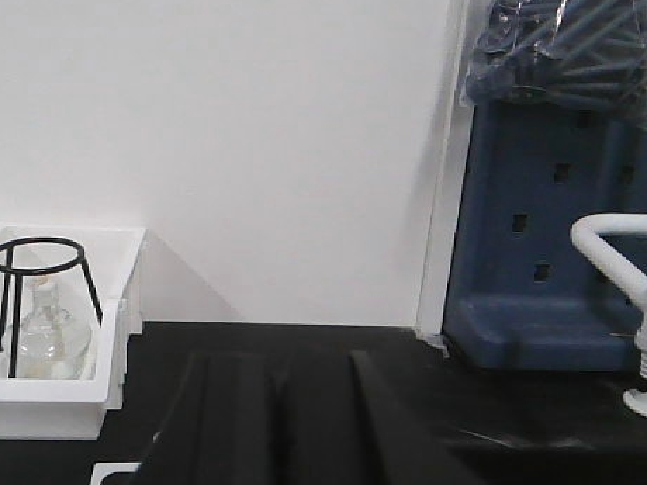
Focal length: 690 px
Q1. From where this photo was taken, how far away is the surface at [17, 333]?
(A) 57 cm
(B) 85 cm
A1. A

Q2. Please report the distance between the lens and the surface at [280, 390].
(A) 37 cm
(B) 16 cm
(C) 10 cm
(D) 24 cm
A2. C

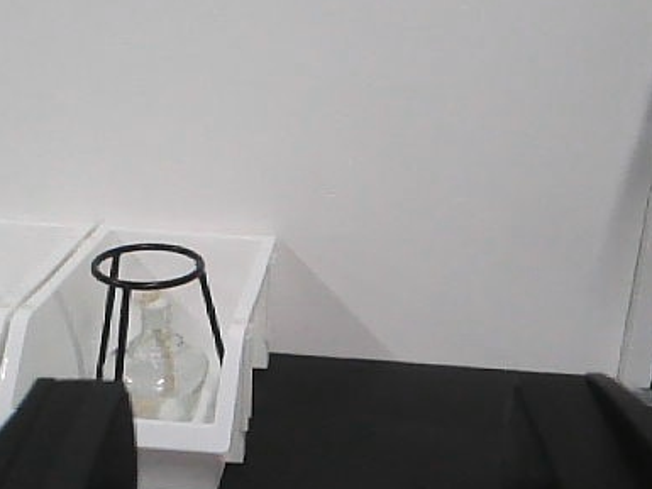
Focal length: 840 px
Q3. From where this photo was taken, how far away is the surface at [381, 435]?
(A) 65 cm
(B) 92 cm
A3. A

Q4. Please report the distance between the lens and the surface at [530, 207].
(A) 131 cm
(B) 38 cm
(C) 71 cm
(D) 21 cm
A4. C

